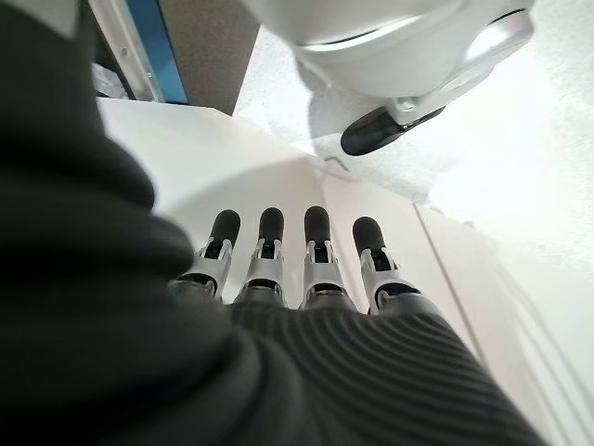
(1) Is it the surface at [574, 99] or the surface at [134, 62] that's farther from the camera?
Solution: The surface at [574, 99]
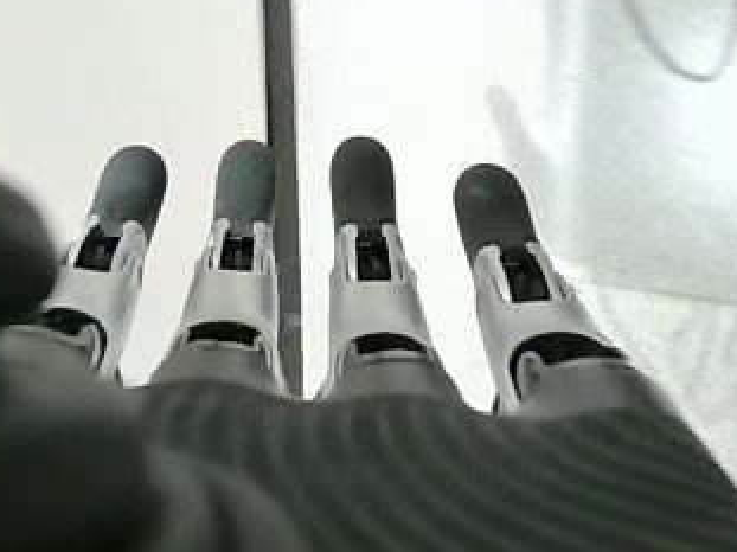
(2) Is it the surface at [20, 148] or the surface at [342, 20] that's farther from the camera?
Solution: The surface at [342, 20]
